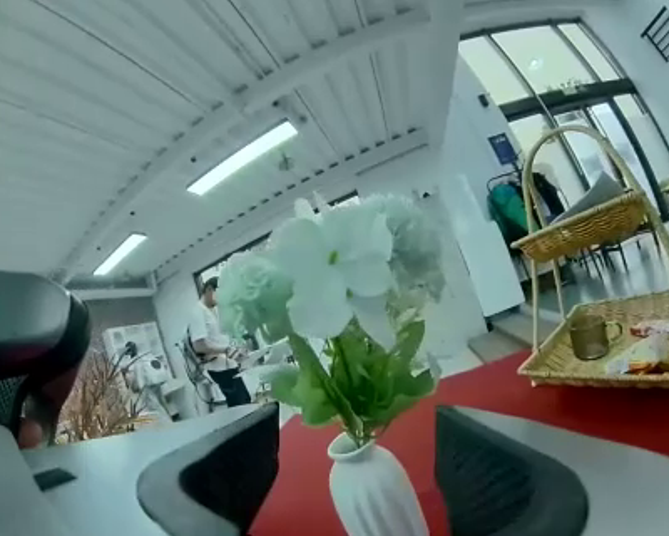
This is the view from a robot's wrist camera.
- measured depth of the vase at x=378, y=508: 0.4 feet
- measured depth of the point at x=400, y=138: 10.7 feet
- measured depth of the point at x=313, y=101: 7.3 feet
